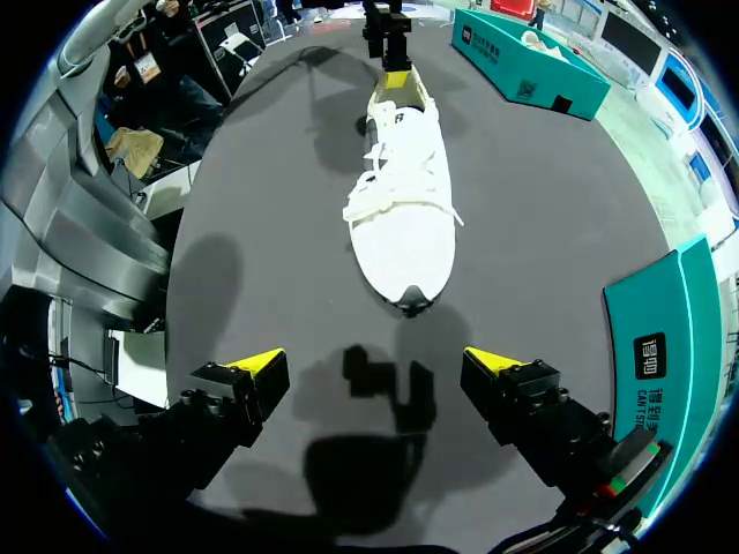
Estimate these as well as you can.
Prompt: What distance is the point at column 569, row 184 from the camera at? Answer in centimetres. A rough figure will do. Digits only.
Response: 29

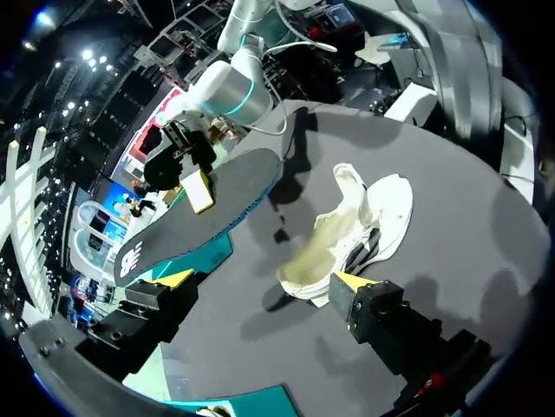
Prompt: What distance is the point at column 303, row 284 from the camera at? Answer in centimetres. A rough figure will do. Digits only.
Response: 26

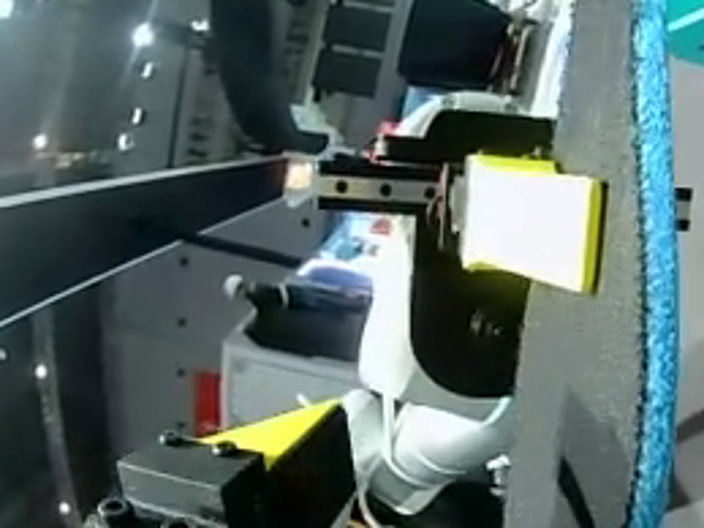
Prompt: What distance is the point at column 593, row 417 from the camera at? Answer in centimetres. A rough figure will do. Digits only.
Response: 9

